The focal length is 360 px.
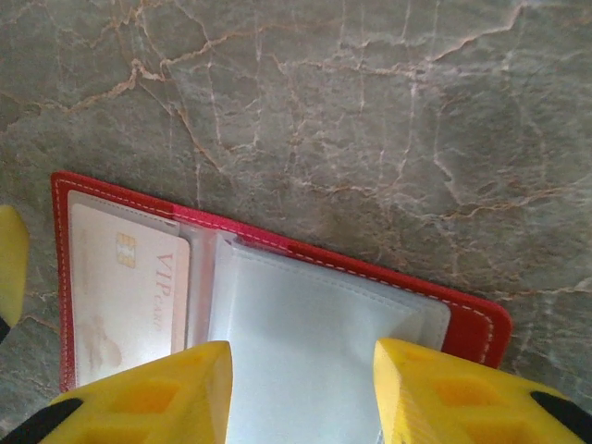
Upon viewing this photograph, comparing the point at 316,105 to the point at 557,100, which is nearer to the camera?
the point at 557,100

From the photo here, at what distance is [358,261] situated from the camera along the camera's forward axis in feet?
0.320

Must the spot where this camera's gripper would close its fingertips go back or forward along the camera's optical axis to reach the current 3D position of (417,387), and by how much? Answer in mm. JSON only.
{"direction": "back", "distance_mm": 27}

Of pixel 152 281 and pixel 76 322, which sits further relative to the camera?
pixel 76 322

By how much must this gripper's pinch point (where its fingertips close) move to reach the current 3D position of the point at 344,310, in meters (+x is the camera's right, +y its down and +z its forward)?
(0.012, -0.010, 0.007)

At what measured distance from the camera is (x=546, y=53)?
71 mm

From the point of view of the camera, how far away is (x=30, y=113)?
0.468 feet

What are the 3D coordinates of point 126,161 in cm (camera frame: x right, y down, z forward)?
(-6.1, -2.0, 12.7)

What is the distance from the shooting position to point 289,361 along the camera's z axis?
0.112m

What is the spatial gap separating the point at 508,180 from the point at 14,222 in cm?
15.4

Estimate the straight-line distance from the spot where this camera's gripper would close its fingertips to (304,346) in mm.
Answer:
16

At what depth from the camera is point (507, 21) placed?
7.3cm

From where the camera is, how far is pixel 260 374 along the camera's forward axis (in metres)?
0.119

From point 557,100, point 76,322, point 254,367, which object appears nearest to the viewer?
point 557,100

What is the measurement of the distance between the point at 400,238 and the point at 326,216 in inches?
0.80

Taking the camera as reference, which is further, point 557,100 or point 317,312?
point 317,312

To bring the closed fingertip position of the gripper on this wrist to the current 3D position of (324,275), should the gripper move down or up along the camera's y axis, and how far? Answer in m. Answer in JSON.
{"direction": "up", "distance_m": 0.019}

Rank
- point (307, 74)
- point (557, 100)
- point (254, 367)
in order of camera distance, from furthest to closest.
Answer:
point (254, 367)
point (307, 74)
point (557, 100)

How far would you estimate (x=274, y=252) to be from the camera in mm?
108

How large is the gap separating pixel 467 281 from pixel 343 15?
71 millimetres

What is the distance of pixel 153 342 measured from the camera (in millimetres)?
138

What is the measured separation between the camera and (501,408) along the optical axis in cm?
6.0

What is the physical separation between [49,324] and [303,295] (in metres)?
0.142

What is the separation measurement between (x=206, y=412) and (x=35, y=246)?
13.8 cm

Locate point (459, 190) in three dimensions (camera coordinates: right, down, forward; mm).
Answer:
(37, -7, 84)

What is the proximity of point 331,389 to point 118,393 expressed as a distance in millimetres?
63

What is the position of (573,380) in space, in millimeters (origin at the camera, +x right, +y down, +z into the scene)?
(63, 37, 83)
